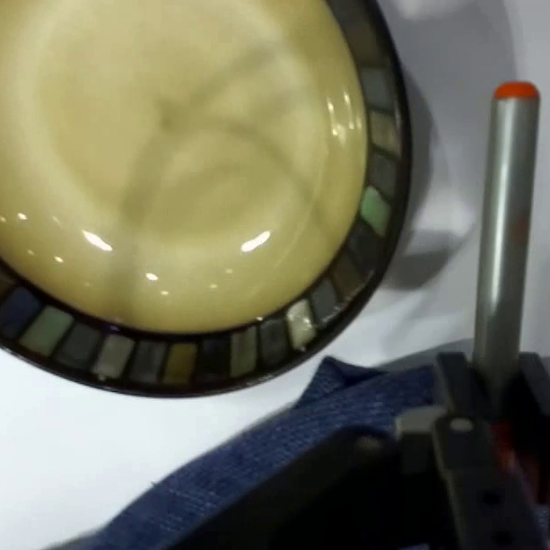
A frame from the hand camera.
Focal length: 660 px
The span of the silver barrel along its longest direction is 71 mm.
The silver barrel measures 11 mm across.
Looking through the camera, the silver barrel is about 144 mm away.
